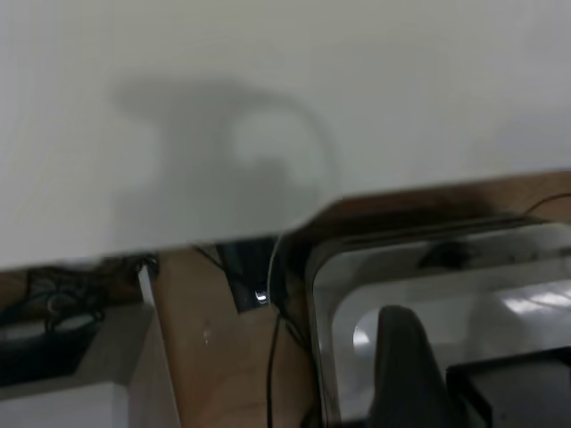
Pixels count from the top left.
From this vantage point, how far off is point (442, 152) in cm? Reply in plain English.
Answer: Along the camera's viewing axis, point (442, 152) is 45.5 cm out.
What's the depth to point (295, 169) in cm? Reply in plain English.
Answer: The depth of point (295, 169) is 44.4 cm.
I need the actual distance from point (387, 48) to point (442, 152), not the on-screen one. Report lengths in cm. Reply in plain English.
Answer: The straight-line distance between point (387, 48) and point (442, 152) is 9.7 cm.
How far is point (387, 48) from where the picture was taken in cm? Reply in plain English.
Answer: Along the camera's viewing axis, point (387, 48) is 43.1 cm out.
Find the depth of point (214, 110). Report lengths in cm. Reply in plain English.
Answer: Measured from the camera, point (214, 110) is 42.6 cm away.
